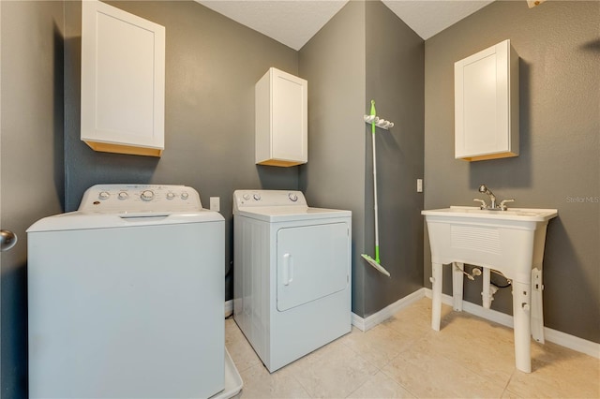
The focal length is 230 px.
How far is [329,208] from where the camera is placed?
76.3 inches

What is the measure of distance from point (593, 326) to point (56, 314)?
271 centimetres

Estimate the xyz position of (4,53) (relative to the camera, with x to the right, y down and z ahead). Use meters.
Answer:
(-1.04, -0.51, 0.79)

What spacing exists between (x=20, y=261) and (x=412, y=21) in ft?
9.79

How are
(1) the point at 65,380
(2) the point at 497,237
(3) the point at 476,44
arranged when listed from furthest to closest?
(3) the point at 476,44, (2) the point at 497,237, (1) the point at 65,380

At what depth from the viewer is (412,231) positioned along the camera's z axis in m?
2.09

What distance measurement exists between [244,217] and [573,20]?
2.48 metres

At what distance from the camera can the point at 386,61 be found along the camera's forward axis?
1.83 metres

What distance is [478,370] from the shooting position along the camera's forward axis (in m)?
1.25

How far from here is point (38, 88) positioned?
106 cm

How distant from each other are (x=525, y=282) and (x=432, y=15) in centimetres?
213

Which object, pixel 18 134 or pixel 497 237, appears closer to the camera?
pixel 18 134

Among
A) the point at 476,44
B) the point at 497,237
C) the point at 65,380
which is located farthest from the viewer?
the point at 476,44

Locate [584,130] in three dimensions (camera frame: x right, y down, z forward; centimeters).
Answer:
(177, -43, 140)

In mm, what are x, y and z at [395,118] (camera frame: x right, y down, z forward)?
(806, -687, 1912)

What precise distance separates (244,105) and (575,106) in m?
2.33

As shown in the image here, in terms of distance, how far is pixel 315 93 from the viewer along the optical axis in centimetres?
210

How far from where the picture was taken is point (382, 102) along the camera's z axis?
1803 millimetres

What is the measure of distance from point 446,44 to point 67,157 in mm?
3059

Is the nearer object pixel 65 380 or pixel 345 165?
pixel 65 380

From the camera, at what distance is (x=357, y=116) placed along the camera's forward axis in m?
1.70

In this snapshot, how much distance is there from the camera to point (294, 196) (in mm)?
2076
